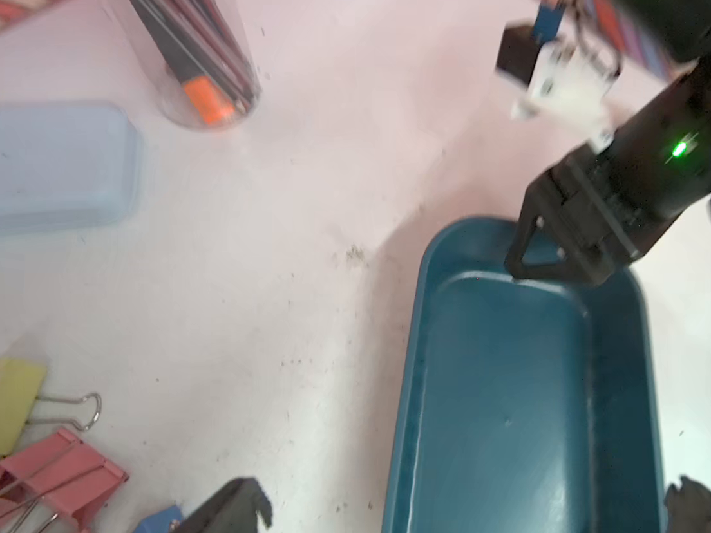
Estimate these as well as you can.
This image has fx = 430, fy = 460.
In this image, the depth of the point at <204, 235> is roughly 37 centimeters.
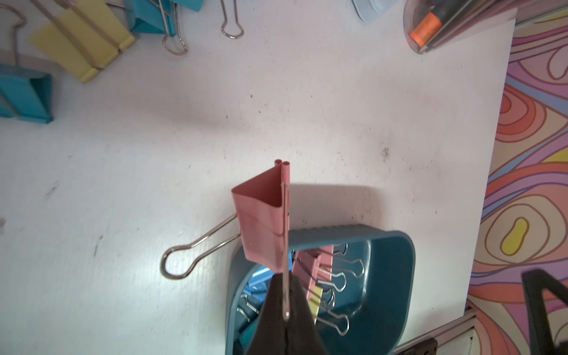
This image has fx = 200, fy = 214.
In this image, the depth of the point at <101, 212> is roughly 17 centimeters.
